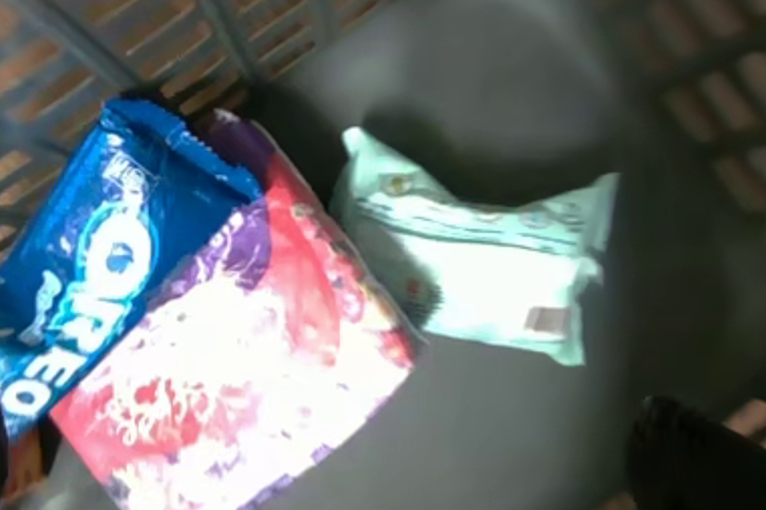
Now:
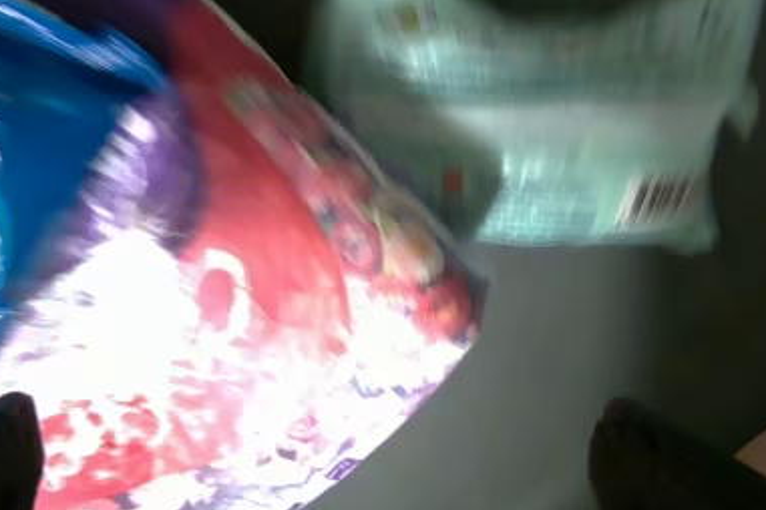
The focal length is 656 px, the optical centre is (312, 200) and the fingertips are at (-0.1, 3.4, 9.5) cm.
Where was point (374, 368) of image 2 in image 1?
[350, 379]
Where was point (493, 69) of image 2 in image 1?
[444, 223]
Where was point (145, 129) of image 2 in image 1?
[242, 220]
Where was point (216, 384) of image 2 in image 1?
[251, 382]
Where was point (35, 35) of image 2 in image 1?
[201, 161]
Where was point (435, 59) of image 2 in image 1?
[410, 210]
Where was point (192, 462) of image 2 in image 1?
[224, 433]
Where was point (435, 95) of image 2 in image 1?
[406, 232]
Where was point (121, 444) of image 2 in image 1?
[183, 414]
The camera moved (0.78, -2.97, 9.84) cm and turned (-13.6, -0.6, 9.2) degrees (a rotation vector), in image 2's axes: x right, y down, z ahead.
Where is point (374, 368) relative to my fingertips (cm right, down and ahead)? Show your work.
Match in image 1: (350, 379)
Lens distortion: small
Without the rotation = (350, 379) rotated by (13.6, 0.6, -9.2) degrees = (370, 211)
Shift in y = 211 - 368 = -157 px
Pixels from centre = 211 - 200 = 11 px
Depth = (focal length · move down - pixels from centre · move ahead) / shift = (656 · (-2.97) - 11 · 9.84) / (-157) = (-1948.32 - 108.24) / (-157) = -2056.56 / (-157) = 13.1 cm
Right of the camera = (x - centre x) · depth / focal length = (374 - 312) · 13.1 / 656 = 1.2 cm
Down from the camera = (y - centre y) · depth / focal length = (368 - 200) · 13.1 / 656 = 3.4 cm
Offset = (right, down, depth) - fingertips = (1.2, 3.4, 13.1) - (-0.1, 3.4, 9.5) = (1.3, 0.0, 3.6) cm
Would the fingertips close on that exact spot? no
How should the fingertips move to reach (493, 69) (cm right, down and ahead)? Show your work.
Match in image 1: (444, 223)
Lens distortion: small
Without the rotation = (444, 223) rotated by (13.6, 0.6, -9.2) degrees = (444, 43)
Shift in x = 444 - 493 = -49 px
Pixels from centre = 444 - 312 = 132 px
Depth = (focal length · move right - pixels from centre · move ahead) / shift = (656 · 0.78 - 132 · 9.84) / (-49) = (511.68 - 1298.88) / (-49) = -787.2 / (-49) = 16.1 cm
Right of the camera = (x - centre x) · depth / focal length = (493 - 312) · 16.1 / 656 = 4.4 cm
Down from the camera = (y - centre y) · depth / focal length = (69 - 200) · 16.1 / 656 = -3.2 cm
Offset = (right, down, depth) - fingertips = (4.4, -3.2, 16.1) - (-0.1, 3.4, 9.5) = (4.5, -6.6, 6.6) cm
Would the fingertips close on that exact spot? no
